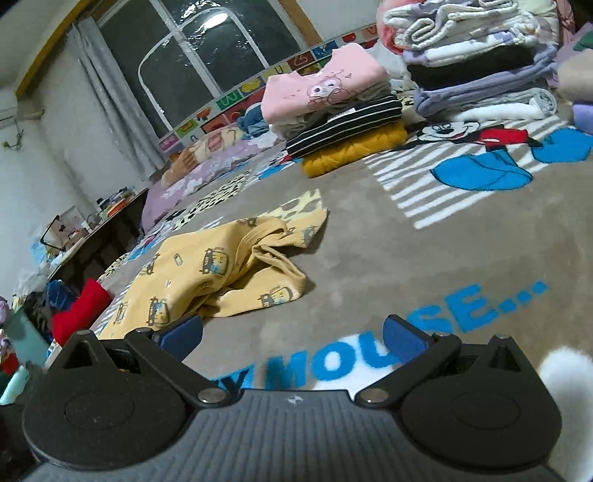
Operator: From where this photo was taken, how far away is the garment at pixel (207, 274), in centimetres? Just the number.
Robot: 25
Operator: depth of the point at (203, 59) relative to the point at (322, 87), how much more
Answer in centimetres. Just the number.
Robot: 105
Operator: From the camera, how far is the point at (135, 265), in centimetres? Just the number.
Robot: 72
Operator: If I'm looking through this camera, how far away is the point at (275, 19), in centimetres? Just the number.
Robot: 130
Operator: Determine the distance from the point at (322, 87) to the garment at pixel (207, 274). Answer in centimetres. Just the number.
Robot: 32
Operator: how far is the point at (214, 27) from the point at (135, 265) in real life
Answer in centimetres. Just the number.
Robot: 158
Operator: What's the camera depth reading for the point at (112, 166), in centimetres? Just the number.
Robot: 174
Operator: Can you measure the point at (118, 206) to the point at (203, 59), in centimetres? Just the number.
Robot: 113
